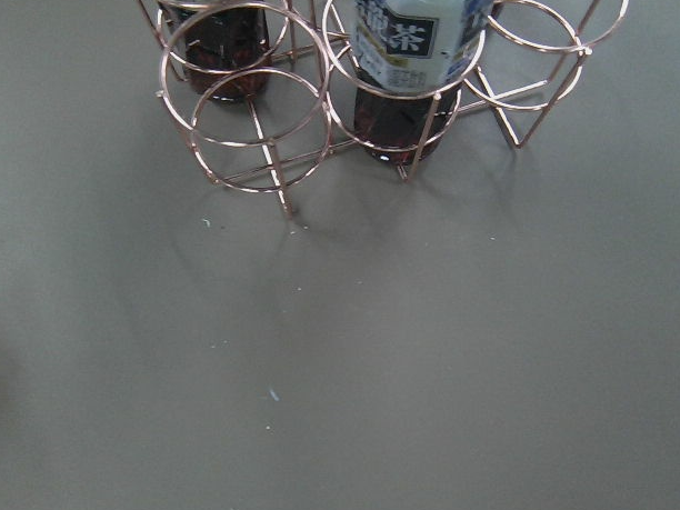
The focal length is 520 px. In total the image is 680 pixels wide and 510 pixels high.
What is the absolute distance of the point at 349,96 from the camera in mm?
397

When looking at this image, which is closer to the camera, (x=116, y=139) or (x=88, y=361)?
(x=88, y=361)

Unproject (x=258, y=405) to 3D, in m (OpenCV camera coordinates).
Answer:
(-0.053, 0.097, 0.334)

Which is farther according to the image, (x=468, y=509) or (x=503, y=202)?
(x=503, y=202)

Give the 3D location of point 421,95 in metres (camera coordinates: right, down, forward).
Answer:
(0.043, -0.084, 0.271)

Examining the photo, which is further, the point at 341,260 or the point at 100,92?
the point at 100,92

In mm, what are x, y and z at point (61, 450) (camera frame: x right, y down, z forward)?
(-176, 124, 326)

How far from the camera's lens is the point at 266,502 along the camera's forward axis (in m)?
0.318

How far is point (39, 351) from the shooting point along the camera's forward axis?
343 mm

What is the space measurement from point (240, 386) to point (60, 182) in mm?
199

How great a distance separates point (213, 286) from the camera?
1.169 ft

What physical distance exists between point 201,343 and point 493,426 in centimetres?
19.9

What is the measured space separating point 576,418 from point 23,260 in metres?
0.388

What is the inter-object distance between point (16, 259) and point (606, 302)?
16.12 inches

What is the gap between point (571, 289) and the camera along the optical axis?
0.357 m

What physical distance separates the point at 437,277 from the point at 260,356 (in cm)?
13.2

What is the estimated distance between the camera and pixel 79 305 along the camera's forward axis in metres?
0.352

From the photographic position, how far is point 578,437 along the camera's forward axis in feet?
1.080

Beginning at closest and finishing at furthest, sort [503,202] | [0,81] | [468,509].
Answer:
[468,509] < [503,202] < [0,81]

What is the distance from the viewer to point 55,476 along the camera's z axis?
0.322 meters

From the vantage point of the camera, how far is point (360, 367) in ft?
1.120

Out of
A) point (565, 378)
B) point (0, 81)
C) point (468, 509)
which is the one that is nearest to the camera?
point (468, 509)

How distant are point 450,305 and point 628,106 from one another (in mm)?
214
